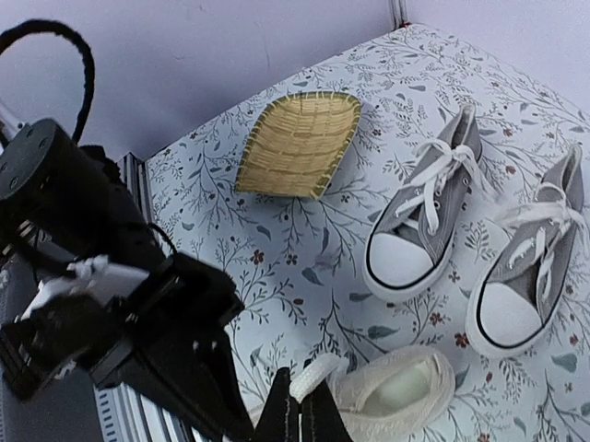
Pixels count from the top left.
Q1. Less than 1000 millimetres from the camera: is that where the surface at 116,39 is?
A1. yes

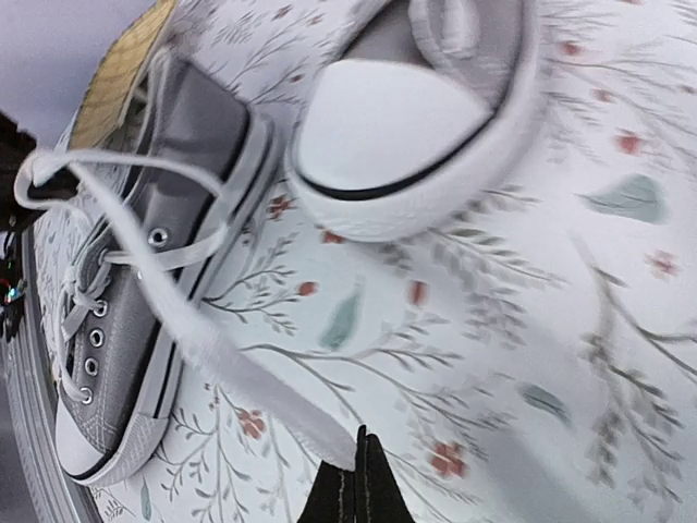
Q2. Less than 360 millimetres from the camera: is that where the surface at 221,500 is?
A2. yes

